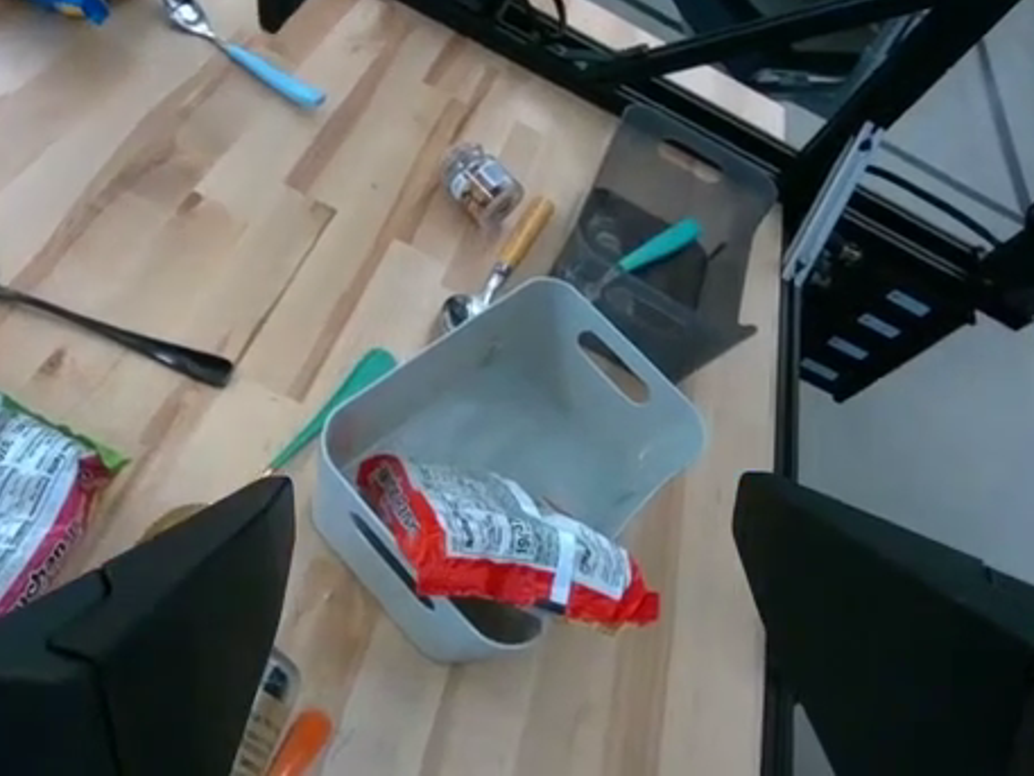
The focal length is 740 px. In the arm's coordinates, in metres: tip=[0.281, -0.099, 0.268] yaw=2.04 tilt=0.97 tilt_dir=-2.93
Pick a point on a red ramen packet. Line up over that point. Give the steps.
Red ramen packet: pixel (498, 555)
Spot straight below the gripper: (273, 721)
Error right in the picture ~ 0.075 m
Error up in the picture ~ 0.058 m
Picture right, in the arm's axes = (cos(yaw), sin(yaw)) = (cos(2.04), sin(2.04)) = (-0.452, 0.892)
Picture up, in the arm's axes = (-sin(yaw), cos(yaw)) = (-0.892, -0.452)
Move = error right * picture right + error up * picture up = 0.075 * (-0.452, 0.892) + 0.058 * (-0.892, -0.452) = (-0.086, 0.041) m
Goal = tip + move = (0.281, -0.099) + (-0.086, 0.041) = (0.195, -0.058) m
Length of the move = sqrt((-0.086)**2 + 0.041**2) = 0.095 m
Lined up before moving (within 0.02 m)? 0.095 >= 0.02, so no
